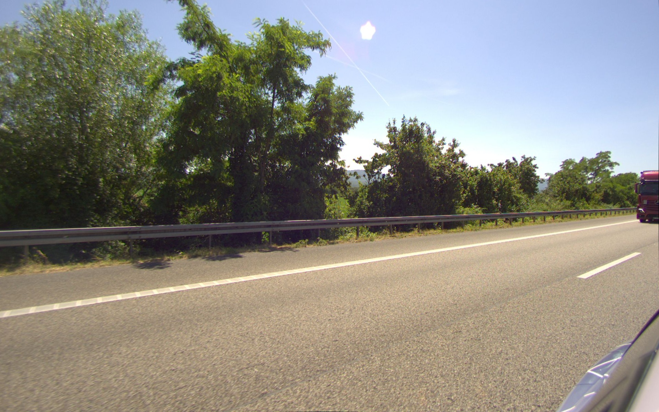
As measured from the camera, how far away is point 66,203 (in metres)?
10.2

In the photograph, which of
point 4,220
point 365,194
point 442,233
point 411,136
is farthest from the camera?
point 411,136

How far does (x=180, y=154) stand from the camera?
474 inches

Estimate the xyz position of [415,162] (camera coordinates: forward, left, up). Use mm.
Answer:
(19614, -5221, 2176)

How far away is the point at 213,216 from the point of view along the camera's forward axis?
49.3ft

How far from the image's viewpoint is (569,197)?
38536mm

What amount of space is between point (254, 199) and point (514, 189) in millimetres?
25278

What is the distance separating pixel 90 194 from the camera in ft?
35.5

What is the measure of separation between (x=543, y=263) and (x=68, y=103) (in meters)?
13.5

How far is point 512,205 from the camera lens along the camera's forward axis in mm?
28153

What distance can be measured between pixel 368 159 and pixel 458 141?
21.6 ft

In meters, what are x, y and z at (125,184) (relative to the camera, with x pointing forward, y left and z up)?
(15.67, 9.17, 0.80)

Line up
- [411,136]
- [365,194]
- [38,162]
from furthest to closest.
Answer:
[411,136], [365,194], [38,162]

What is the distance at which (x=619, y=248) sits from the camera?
11.0 m

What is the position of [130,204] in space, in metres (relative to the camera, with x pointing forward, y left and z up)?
(13.02, 7.42, -0.07)

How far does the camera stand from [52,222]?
10068 mm

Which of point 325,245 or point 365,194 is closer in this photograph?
point 325,245

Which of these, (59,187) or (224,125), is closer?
(59,187)

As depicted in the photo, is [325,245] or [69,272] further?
[325,245]

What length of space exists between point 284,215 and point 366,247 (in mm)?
4529

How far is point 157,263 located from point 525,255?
9341 mm

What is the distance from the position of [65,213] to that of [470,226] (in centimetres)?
1843

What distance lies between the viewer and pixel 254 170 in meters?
14.3
